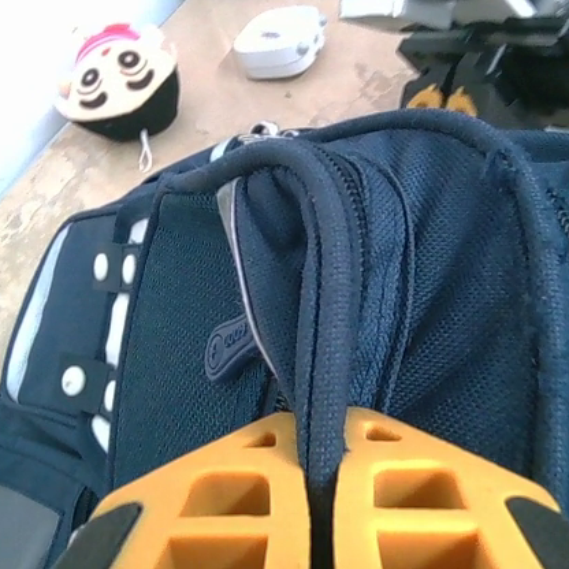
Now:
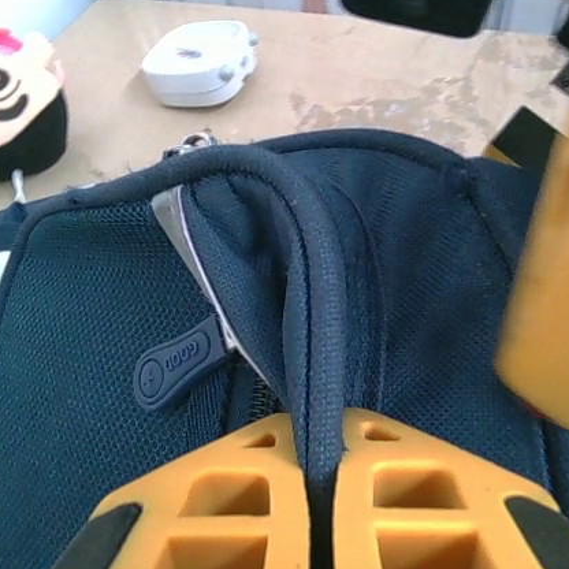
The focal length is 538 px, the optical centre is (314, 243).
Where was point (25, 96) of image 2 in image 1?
[151, 71]
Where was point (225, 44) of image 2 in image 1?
[300, 25]
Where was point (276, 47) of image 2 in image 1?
[341, 27]
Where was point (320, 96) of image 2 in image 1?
[380, 64]
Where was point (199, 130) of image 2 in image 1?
[281, 96]
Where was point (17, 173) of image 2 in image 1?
[144, 132]
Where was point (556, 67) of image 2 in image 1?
out of view
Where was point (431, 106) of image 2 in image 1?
hidden
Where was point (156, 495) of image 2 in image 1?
on the gripper
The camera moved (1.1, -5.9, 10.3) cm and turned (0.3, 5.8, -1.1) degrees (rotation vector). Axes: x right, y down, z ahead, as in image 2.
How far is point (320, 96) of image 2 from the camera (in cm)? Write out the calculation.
Same point in image 1: (380, 64)
Lens distortion: small
Without the rotation = (380, 64) rotated by (-0.3, -5.8, 1.1) degrees = (329, 69)
Disparity in y = 69 - 96 = -27 px
Pixels from centre = 69 - 243 = -174 px
Depth = (focal length × move down - pixels from centre × move ahead) / disparity = (538 × (-5.9) - (-174) × 10.3) / (-27) = (-3174.2 - (-1792.2)) / (-27) = -1382 / (-27) = 51.2 cm
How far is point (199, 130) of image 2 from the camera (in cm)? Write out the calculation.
Same point in image 1: (281, 96)
Lens distortion: small
Without the rotation = (281, 96) rotated by (-0.3, -5.8, 1.1) degrees = (229, 96)
Disparity in y = 96 - 130 = -34 px
Pixels from centre = 96 - 243 = -147 px
Depth = (focal length × move down - pixels from centre × move ahead) / disparity = (538 × (-5.9) - (-147) × 10.3) / (-34) = (-3174.2 - (-1514.1)) / (-34) = -1660.1 / (-34) = 48.8 cm
